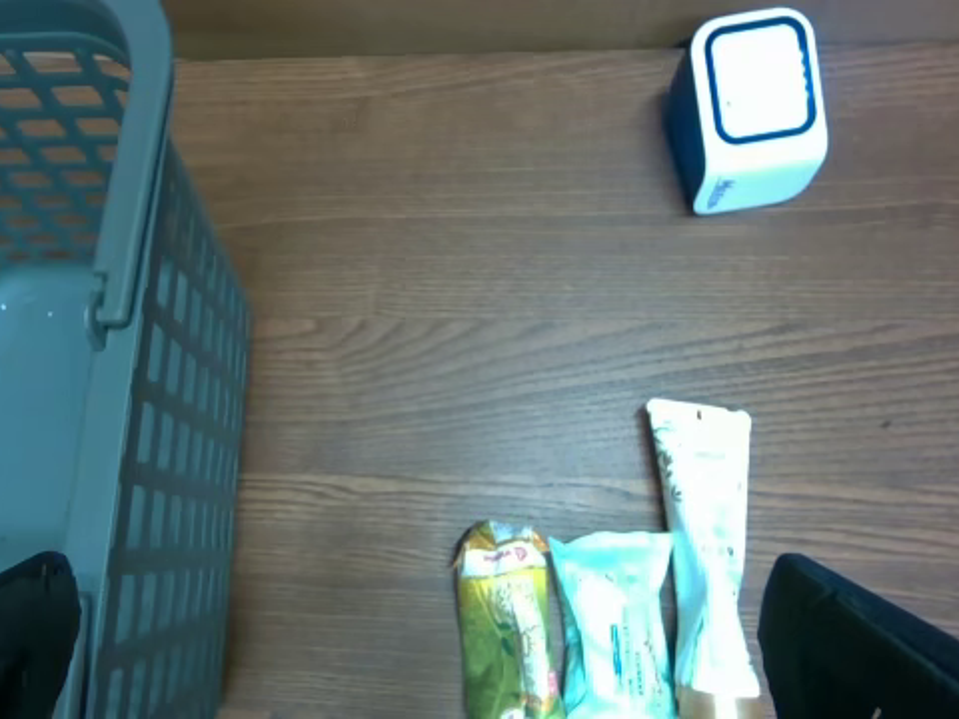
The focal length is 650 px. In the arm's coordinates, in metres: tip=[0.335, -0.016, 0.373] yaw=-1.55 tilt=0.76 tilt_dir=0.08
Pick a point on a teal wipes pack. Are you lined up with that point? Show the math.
Teal wipes pack: at (612, 566)
Where the gripper would land if lowered straight down: (432, 568)
Error right in the image ≈ 0.119 m
Error up in the image ≈ 0.003 m
Image right, in the arm's axes = (cos(yaw), sin(yaw)) = (cos(-1.55), sin(-1.55)) = (0.021, -1.000)
Image up, in the arm's axes = (-sin(yaw), cos(yaw)) = (1.000, 0.021)
Move = error right × image right + error up × image up = 0.119 × (0.021, -1.000) + 0.003 × (1.000, 0.021) = (0.005, -0.119) m
New position = tip + move = (0.335, -0.016) + (0.005, -0.119) = (0.340, -0.135) m
Distance to move = √(0.005² + (-0.119)²) = 0.119 m
Lined up (within 0.02 m)? 0.119 ≥ 0.02, so no
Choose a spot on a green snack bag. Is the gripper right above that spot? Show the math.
Green snack bag: at (500, 562)
Where the gripper would land if lowered straight down: (432, 568)
Error right in the image ≈ 0.044 m
Error up in the image ≈ 0.005 m
Image right, in the arm's axes = (cos(yaw), sin(yaw)) = (cos(-1.55), sin(-1.55)) = (0.021, -1.000)
Image up, in the arm's axes = (-sin(yaw), cos(yaw)) = (1.000, 0.021)
Move = error right × image right + error up × image up = 0.044 × (0.021, -1.000) + 0.005 × (1.000, 0.021) = (0.006, -0.044) m
New position = tip + move = (0.335, -0.016) + (0.006, -0.044) = (0.341, -0.060) m
Distance to move = √(0.006² + (-0.044)²) = 0.044 m
Lined up (within 0.02 m)? 0.044 ≥ 0.02, so no
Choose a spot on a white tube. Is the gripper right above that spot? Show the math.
White tube: at (700, 432)
Where the gripper would land if lowered straight down: (432, 568)
Error right in the image ≈ 0.187 m
Error up in the image ≈ 0.093 m
Image right, in the arm's axes = (cos(yaw), sin(yaw)) = (cos(-1.55), sin(-1.55)) = (0.021, -1.000)
Image up, in the arm's axes = (-sin(yaw), cos(yaw)) = (1.000, 0.021)
Move = error right × image right + error up × image up = 0.187 × (0.021, -1.000) + 0.093 × (1.000, 0.021) = (0.097, -0.185) m
New position = tip + move = (0.335, -0.016) + (0.097, -0.185) = (0.432, -0.201) m
Distance to move = √(0.097² + (-0.185)²) = 0.209 m
Lined up (within 0.02 m)? 0.209 ≥ 0.02, so no
